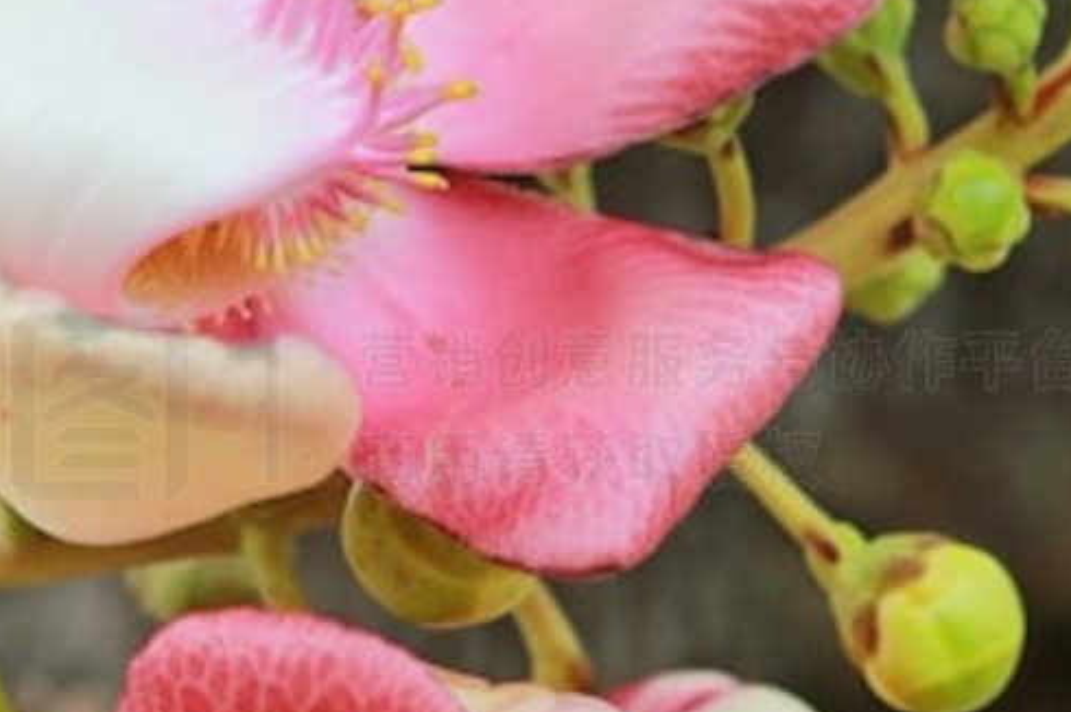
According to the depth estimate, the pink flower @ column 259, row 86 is 359 millimetres from the camera.
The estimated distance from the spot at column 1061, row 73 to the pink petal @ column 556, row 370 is 42 millimetres.
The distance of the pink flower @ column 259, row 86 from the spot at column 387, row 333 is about 19 millimetres.
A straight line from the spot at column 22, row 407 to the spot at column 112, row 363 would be 9 millimetres long.
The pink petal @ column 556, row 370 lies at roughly 355 millimetres from the camera.
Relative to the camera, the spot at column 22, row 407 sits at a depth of 339 millimetres.
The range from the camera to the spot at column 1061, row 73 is 366 millimetres.
